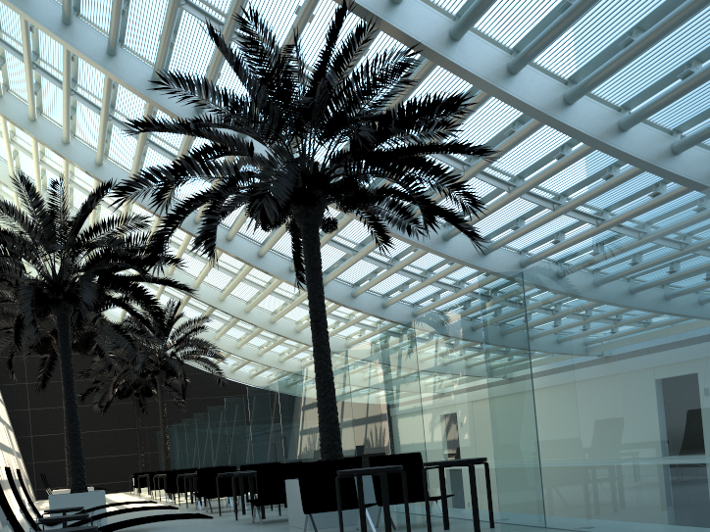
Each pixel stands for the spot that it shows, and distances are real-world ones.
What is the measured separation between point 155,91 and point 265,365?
64.9ft

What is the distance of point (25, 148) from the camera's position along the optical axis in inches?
1009

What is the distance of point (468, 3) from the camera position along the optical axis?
1267cm

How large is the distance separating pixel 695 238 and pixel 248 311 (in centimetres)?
2368

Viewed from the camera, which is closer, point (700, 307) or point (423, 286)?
point (700, 307)

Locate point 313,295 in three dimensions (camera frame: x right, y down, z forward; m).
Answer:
(-0.57, 0.40, 11.84)

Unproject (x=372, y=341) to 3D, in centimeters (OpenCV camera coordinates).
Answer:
(27, 114, 1314)

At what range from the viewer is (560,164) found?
14.8 metres

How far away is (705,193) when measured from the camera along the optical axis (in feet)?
21.8

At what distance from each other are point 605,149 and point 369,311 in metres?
12.0

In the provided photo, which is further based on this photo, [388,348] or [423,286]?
[423,286]

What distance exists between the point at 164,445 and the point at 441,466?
71.4ft

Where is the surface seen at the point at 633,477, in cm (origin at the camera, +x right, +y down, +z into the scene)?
(240, 180, 722)

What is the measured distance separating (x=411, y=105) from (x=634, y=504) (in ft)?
21.9

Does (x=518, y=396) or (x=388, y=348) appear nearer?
(x=518, y=396)

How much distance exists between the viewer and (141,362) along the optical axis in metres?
27.6

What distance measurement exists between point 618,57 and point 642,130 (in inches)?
73.2

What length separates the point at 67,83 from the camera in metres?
19.7

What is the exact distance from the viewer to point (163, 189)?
11724 mm

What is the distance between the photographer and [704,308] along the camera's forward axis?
21.5 feet

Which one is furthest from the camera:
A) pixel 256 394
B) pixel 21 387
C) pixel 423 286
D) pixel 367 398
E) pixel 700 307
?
pixel 21 387

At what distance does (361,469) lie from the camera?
8.32 meters

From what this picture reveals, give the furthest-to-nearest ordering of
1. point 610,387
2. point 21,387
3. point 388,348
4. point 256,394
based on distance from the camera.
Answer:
point 21,387 > point 256,394 > point 388,348 > point 610,387
